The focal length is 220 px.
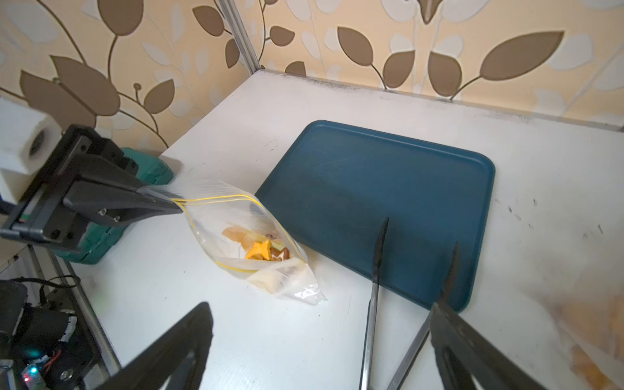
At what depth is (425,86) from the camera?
0.516 m

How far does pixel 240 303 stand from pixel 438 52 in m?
0.585

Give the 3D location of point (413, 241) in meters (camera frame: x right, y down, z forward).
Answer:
(0.146, 0.070, 0.331)

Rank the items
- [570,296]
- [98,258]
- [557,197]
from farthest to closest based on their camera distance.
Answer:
1. [98,258]
2. [557,197]
3. [570,296]

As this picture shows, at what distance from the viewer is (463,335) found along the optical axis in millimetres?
75

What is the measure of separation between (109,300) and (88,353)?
7.9 cm

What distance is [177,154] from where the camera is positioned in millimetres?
619

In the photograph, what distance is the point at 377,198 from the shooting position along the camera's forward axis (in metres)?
0.384

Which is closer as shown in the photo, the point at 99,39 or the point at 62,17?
the point at 62,17

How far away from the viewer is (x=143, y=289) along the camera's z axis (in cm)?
39.7

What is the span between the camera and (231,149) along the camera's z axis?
0.568 meters

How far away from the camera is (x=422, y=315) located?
28.1 centimetres

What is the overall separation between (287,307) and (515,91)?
0.578 m

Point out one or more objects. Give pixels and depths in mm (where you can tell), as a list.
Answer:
- resealable bag (249, 243)
- dark blue tray (388, 188): 390 mm
- cookies (266, 251): 260 mm

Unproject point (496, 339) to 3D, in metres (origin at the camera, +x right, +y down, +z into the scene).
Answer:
(0.207, 0.159, 0.251)

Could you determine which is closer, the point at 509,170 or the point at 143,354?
the point at 143,354

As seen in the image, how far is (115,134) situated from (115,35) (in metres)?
0.215

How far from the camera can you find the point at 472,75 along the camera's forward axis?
18.02 inches
